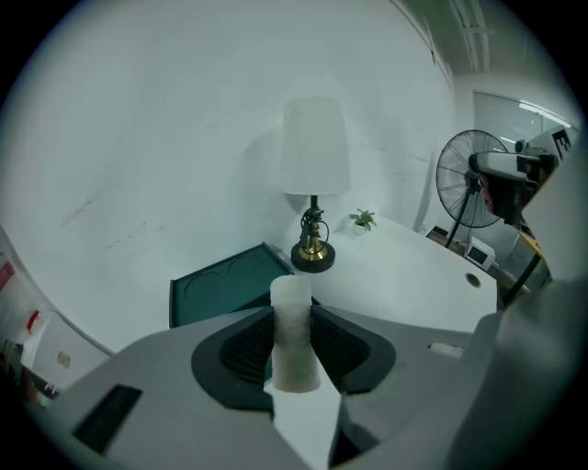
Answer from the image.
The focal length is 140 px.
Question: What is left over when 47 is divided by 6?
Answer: 5

Question: Check which of point (200,242) and the white roll at (294,341) is farther from the camera.
Answer: point (200,242)

Question: How far off is point (364,282) from whoever took this picture in cm? No need to be exact.
Answer: 32 cm

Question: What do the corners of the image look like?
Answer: Dark and rounded off

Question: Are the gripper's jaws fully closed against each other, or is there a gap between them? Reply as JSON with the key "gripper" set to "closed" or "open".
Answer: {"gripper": "open"}

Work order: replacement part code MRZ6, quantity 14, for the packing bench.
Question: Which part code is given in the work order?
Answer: MRZ6

Question: Camera-to-point (336,299) range in cm? No need to be exact.
Answer: 29 cm

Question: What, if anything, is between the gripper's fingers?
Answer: A white, roll-shaped object is between the black fingers.

